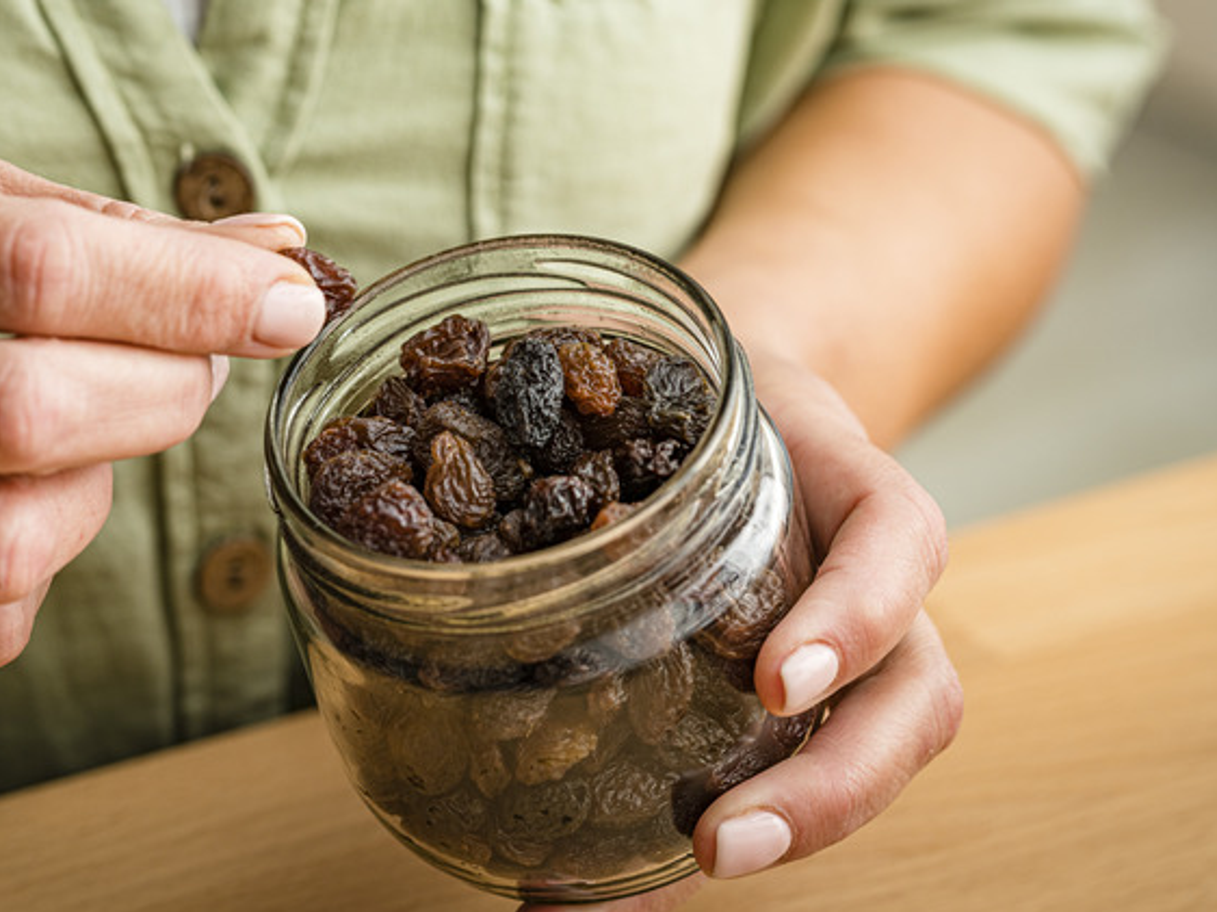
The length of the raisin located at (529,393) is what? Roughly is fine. 2 cm
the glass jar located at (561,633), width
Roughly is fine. 8 cm
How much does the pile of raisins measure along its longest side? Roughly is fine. 7 cm
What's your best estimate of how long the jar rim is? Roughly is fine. 7 cm
